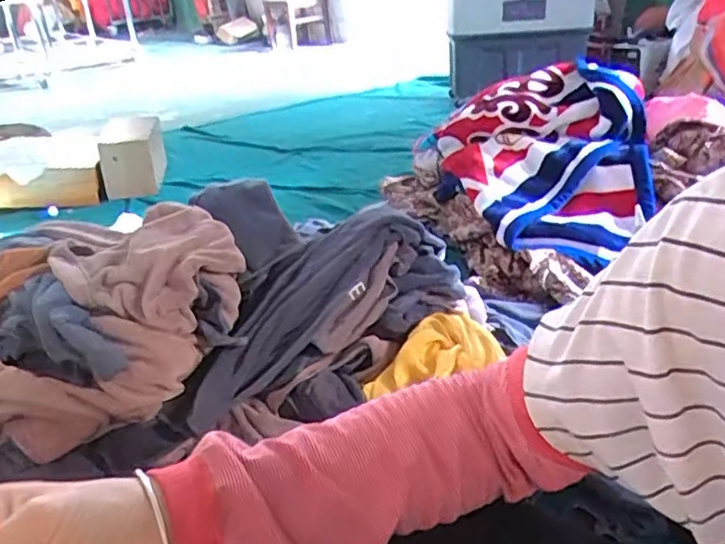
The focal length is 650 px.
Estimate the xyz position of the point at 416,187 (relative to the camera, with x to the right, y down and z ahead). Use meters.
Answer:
(0.156, -0.245, 1.871)

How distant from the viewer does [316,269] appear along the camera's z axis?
75.5 cm

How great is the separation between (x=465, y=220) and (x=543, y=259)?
35.2 centimetres

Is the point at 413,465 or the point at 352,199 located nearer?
the point at 413,465

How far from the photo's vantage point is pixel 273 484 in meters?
0.33

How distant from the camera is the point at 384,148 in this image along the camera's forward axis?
2.71 meters

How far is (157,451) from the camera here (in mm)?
659

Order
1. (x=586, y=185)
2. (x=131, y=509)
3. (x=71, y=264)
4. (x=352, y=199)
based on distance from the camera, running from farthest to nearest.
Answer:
1. (x=352, y=199)
2. (x=586, y=185)
3. (x=71, y=264)
4. (x=131, y=509)

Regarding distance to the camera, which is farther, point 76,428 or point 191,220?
point 191,220

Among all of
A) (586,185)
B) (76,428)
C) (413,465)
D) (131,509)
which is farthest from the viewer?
(586,185)

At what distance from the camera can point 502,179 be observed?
1.56m

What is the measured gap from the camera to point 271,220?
781 millimetres

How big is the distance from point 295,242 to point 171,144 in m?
2.08

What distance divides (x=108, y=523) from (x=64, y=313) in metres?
0.37

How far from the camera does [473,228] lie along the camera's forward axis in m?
1.61

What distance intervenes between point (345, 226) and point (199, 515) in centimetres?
52.8

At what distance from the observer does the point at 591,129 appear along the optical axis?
5.219ft

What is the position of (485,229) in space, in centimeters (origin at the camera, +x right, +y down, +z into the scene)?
(30.2, -10.4, 160.1)

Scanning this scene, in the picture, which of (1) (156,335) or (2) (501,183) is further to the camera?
(2) (501,183)

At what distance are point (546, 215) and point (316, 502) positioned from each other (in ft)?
4.10

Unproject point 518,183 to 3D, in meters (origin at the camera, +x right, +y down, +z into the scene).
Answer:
(0.372, -0.210, 1.546)

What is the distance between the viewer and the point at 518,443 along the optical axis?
37.2cm

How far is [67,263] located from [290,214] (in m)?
1.26
